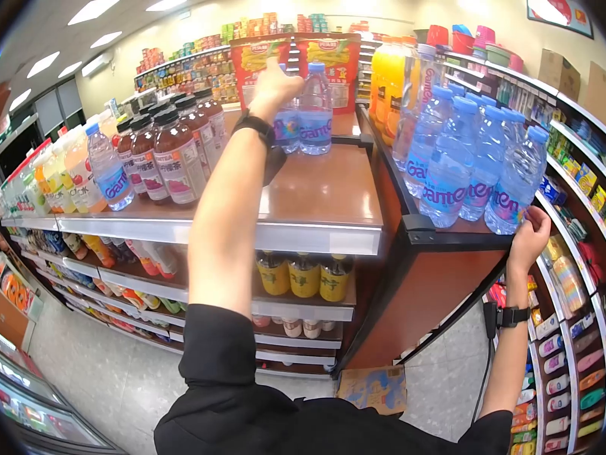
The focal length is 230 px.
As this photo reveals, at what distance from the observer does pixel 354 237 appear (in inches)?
12.91

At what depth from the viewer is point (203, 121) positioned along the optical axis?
14.42 inches

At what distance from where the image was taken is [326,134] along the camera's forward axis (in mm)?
443

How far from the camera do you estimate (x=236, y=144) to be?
0.267m

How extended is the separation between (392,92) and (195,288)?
0.512 m

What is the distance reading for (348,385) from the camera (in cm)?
87.6

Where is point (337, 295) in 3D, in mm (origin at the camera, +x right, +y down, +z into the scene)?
(77, 149, 497)

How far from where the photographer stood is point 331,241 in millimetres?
333

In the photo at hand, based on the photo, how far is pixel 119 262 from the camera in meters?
0.643

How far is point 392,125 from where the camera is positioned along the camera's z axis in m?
0.459

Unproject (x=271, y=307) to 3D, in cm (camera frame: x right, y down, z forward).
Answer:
(-7.7, 19.3, 53.5)

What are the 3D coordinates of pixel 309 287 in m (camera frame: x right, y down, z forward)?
(0.015, 0.130, 0.497)

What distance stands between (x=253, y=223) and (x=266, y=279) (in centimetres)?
25.4

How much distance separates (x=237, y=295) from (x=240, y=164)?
14.4 cm

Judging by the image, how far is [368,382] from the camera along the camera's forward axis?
88.3 centimetres
